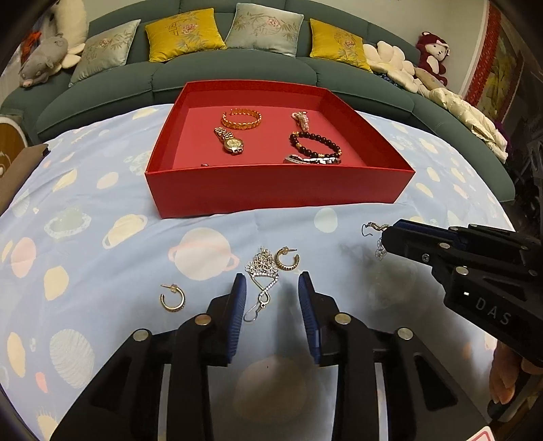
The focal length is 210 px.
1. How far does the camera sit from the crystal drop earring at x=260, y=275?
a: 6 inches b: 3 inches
a: 6 inches
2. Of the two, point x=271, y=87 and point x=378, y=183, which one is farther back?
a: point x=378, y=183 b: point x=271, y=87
b: point x=271, y=87
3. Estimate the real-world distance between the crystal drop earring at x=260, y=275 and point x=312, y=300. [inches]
2 inches
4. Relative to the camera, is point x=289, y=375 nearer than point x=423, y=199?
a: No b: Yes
b: Yes
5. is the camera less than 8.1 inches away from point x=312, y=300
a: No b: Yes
b: Yes
